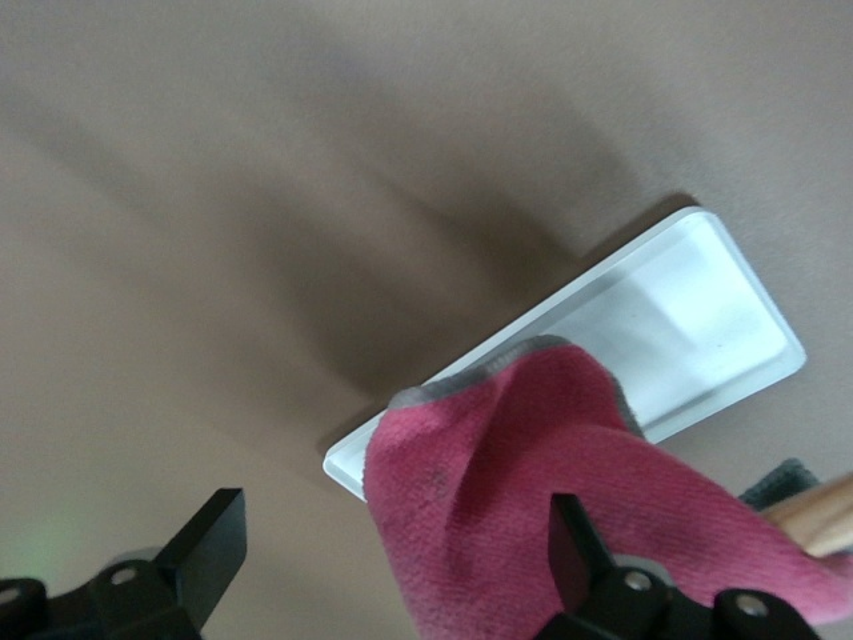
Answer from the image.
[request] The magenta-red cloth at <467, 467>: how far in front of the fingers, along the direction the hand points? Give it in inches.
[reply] 1.2 inches
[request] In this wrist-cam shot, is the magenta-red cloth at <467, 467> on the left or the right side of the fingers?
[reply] right
